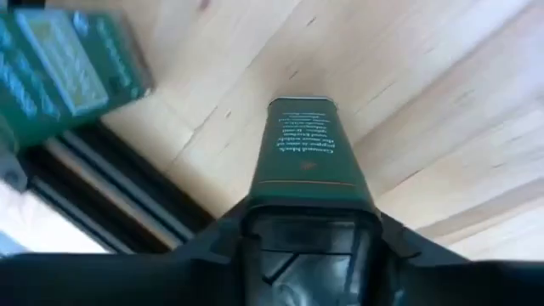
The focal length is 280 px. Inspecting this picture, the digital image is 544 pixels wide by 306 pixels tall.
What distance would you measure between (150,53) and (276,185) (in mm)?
112

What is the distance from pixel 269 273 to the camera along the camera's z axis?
72mm

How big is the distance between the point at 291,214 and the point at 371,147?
3.32 inches

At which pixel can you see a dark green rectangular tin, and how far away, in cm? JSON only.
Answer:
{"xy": [306, 153], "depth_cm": 8.6}

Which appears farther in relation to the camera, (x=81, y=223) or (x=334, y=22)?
(x=81, y=223)

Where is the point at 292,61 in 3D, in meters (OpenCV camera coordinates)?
(0.008, -0.043, 0.126)

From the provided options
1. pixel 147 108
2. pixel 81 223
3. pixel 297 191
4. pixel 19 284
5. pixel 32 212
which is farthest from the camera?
pixel 32 212

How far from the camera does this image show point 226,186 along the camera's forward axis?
0.17 metres

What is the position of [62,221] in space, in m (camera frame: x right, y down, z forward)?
(-0.177, 0.055, 0.227)

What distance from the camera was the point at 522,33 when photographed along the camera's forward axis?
0.10 meters

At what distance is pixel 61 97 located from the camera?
102mm

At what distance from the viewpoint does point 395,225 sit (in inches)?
2.96

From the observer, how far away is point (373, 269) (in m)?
0.07

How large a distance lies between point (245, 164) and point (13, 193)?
0.21 meters

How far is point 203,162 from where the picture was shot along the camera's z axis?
0.538ft

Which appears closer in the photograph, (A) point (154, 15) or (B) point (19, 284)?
(B) point (19, 284)

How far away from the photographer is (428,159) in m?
0.13

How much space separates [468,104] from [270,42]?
0.295 ft
